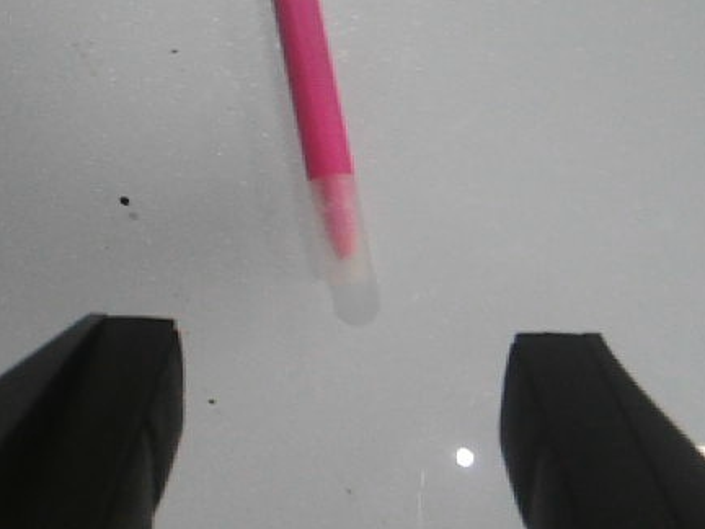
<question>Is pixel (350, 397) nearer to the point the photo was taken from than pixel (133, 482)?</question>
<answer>No</answer>
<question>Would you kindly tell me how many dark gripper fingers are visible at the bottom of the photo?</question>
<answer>There are two dark gripper fingers visible.</answer>
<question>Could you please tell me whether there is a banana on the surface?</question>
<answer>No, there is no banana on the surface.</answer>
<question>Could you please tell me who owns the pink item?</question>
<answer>I can't tell from the photo who owns it.</answer>
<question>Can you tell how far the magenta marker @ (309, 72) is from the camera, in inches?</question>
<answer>10.0</answer>
